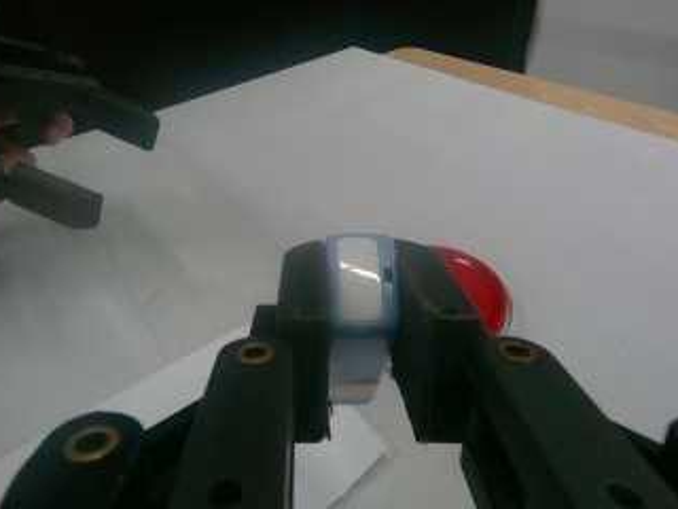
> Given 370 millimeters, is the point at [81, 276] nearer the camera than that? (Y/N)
Y
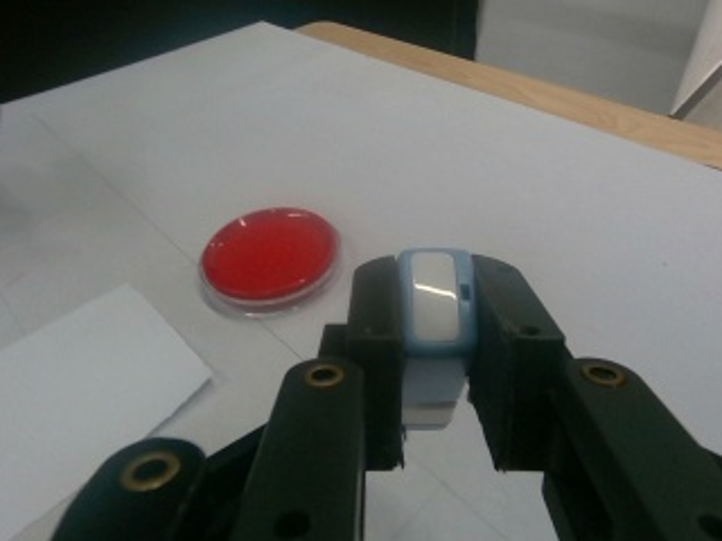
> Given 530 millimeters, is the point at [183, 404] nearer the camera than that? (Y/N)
Y
